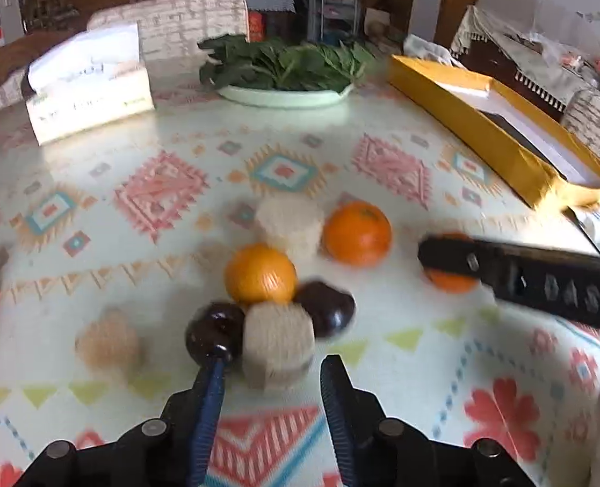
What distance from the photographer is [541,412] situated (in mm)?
127

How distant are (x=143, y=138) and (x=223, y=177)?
0.114 metres

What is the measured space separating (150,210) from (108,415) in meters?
0.137

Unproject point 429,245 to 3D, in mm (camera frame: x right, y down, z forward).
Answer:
(67, 0, 162)

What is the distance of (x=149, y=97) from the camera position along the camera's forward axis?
1.016ft

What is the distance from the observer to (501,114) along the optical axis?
0.450 metres

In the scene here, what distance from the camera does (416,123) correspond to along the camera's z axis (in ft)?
1.139

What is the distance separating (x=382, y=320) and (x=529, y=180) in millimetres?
220

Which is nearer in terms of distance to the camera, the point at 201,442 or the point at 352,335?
the point at 201,442

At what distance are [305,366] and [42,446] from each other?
0.128 meters

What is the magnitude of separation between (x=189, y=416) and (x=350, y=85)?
373mm

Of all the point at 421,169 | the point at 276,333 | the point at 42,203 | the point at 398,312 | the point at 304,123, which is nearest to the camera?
the point at 276,333

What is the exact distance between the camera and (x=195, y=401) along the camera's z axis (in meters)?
0.083

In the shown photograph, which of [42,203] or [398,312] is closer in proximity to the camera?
[398,312]

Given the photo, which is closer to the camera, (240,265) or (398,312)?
(240,265)

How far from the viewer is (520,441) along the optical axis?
116 millimetres

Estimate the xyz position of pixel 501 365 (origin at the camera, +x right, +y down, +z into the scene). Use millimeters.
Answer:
(112, 62, 147)

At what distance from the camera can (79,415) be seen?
10.9 cm

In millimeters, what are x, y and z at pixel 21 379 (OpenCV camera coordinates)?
(-142, 66, 113)

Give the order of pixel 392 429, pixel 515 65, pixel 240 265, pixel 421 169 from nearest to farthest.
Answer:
pixel 392 429 < pixel 240 265 < pixel 421 169 < pixel 515 65

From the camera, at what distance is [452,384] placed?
13.9 centimetres

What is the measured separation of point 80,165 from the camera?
24.8cm

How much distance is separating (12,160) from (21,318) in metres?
0.248
